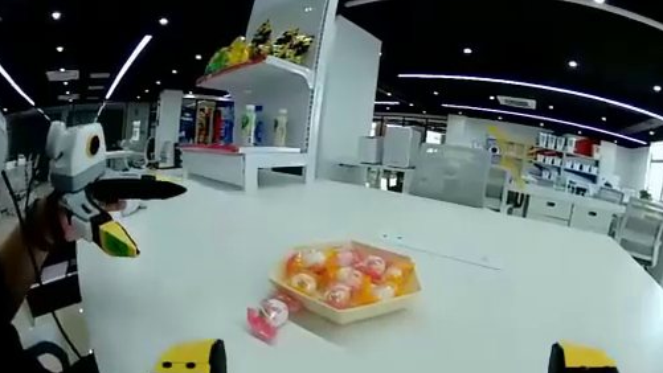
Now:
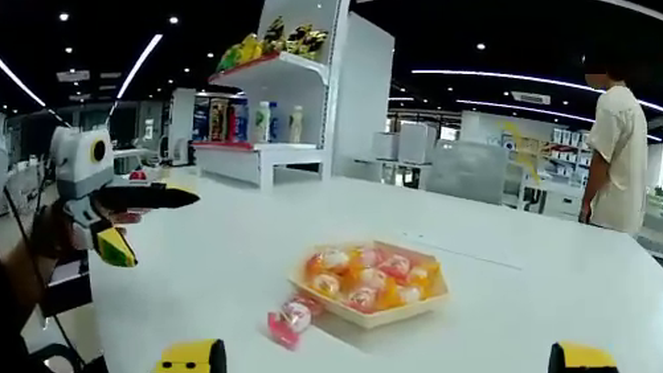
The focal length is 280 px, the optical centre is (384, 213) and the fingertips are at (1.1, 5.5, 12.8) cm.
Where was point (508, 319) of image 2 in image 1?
[483, 317]
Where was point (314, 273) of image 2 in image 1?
[292, 271]
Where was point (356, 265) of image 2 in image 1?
[333, 264]
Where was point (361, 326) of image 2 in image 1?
[336, 321]
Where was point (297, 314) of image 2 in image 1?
[275, 309]
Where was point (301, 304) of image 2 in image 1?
[280, 300]
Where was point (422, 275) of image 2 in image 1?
[397, 274]
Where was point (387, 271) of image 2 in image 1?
[363, 271]
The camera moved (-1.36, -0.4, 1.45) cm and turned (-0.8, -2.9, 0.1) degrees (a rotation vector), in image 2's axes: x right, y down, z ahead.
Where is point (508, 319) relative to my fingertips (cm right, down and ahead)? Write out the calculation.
In image 1: (483, 317)
Lens distortion: too large to triangulate
Estimated depth ≈ 32.5 cm
Right of the camera ≈ 16.4 cm
Down from the camera ≈ 14.0 cm
Offset = (right, down, depth) - fingertips = (16.4, 14.0, 32.5) - (1.1, 5.5, 12.8) = (15.3, 8.5, 19.7) cm
Would the fingertips close on that exact spot? no
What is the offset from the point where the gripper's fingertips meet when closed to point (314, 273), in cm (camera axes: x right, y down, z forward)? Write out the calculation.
In image 1: (292, 271)
Lens distortion: small
Corrected for the turn = (292, 271) rotated by (0.8, 2.9, -0.1) degrees = (308, 266)
Disparity in y = 266 - 273 = -7 px, too small to triangulate
Estimated depth ≈ 35.3 cm
Right of the camera ≈ -9.2 cm
Down from the camera ≈ 7.8 cm
Offset = (right, down, depth) - fingertips = (-9.2, 7.8, 35.3) - (1.1, 5.5, 12.8) = (-10.3, 2.3, 22.5) cm
Would the fingertips close on that exact spot? no
